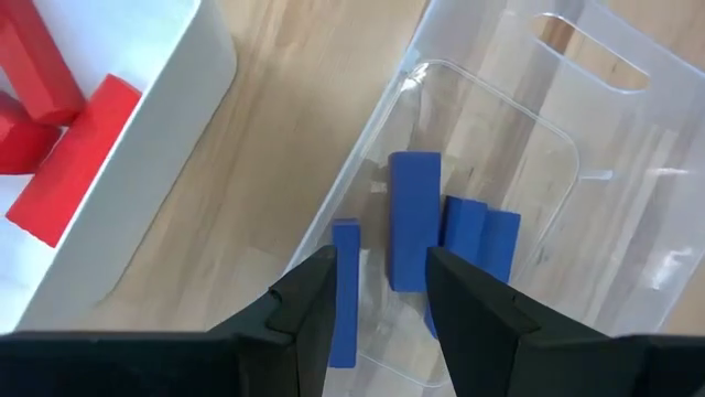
Taking the gripper as zero, is the red bar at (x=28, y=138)'s sideways error toward the camera's right or left?
Answer: left
Does the red bar fall inside the left half of the frame?
Answer: yes
Measuring x from the photo's centre, increasing to the right, is the red block at (x=42, y=210)'s horizontal error positive or negative?
Answer: negative
